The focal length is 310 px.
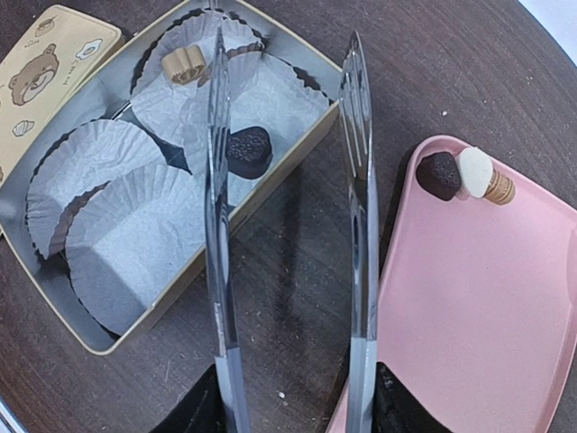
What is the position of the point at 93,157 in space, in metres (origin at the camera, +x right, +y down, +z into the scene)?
(-0.126, -0.036, 0.162)

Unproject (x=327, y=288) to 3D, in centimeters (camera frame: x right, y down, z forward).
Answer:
(2.1, 4.4, 17.8)

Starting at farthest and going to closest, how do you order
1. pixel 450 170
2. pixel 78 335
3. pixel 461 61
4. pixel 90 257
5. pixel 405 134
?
pixel 461 61 > pixel 405 134 > pixel 450 170 > pixel 90 257 > pixel 78 335

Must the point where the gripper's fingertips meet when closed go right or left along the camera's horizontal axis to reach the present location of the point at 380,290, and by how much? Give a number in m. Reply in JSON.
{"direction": "right", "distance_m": 0.050}

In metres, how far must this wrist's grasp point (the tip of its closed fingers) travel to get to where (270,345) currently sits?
0.081

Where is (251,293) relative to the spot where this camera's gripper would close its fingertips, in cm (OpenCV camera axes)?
(-2.6, -0.9, 8.1)

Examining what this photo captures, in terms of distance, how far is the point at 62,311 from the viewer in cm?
11.5

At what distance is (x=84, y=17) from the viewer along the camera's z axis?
0.582ft

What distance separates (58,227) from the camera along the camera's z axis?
13.1 cm

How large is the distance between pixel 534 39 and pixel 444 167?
0.925 feet

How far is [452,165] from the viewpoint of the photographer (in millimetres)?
181

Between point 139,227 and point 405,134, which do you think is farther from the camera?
point 405,134

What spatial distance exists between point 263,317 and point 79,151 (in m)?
0.154

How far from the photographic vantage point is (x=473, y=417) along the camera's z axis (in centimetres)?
17.0

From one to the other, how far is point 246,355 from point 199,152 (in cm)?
12.2

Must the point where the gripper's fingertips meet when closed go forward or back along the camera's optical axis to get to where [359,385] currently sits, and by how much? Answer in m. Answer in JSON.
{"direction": "back", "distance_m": 0.020}

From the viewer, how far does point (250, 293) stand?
6.79 inches

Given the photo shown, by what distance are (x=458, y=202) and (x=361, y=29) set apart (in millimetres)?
156

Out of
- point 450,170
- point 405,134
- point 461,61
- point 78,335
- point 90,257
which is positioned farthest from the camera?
point 461,61

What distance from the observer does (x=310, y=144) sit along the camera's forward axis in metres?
0.166

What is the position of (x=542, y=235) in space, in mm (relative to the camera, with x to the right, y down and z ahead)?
(213, 18, 201)

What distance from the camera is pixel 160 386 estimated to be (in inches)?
6.15

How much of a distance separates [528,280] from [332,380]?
175 mm

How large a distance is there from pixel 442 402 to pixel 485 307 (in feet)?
0.248

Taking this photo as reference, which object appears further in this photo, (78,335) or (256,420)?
(256,420)

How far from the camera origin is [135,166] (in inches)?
6.46
